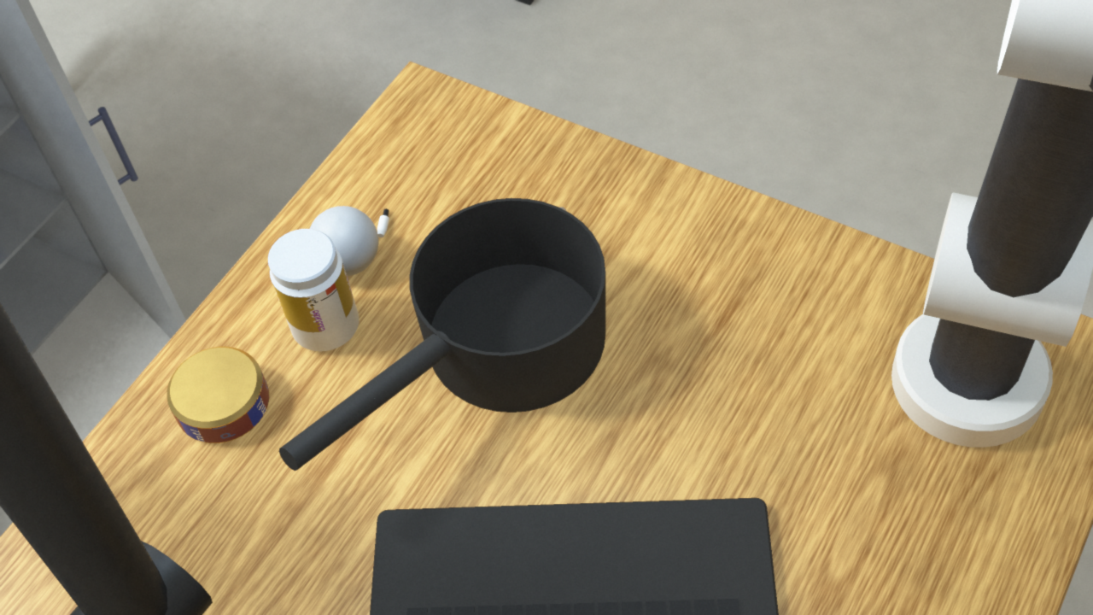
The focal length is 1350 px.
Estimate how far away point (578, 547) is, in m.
1.099
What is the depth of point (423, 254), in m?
1.193
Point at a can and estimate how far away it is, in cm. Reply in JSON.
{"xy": [218, 395], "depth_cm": 118.1}
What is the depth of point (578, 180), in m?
1.344
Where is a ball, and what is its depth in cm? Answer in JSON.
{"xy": [350, 236], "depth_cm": 124.4}
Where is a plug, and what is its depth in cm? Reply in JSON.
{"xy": [383, 223], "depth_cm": 131.6}
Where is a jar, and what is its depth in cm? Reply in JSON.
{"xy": [313, 289], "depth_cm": 116.7}
